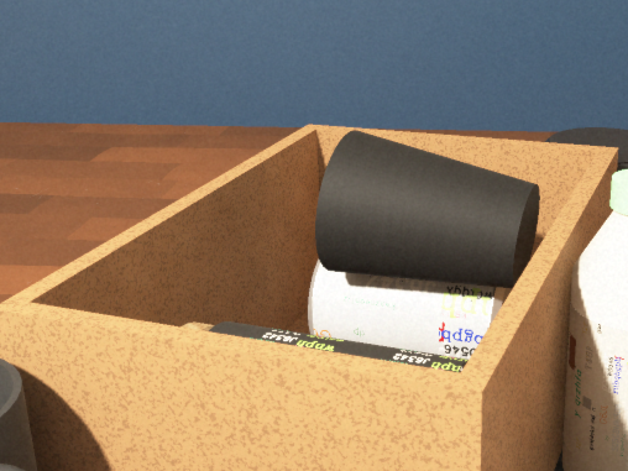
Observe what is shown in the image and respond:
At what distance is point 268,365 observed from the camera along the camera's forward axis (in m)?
0.35

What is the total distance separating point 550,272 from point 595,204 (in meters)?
0.11

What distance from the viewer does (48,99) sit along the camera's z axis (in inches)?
46.50

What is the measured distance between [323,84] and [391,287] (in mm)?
601

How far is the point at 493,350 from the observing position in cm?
34.3

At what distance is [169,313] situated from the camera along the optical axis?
1.638 feet

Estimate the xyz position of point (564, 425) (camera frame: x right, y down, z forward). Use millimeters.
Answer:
(121, 92, 472)

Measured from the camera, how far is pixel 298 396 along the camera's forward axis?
348 mm

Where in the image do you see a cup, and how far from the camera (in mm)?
(422, 215), 481 mm

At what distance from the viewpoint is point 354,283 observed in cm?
54.4

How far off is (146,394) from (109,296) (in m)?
0.09

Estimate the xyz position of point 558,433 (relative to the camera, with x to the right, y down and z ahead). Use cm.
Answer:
(11.9, 9.7, 47.6)

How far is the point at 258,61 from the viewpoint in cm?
110.8

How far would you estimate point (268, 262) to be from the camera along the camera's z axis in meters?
0.59
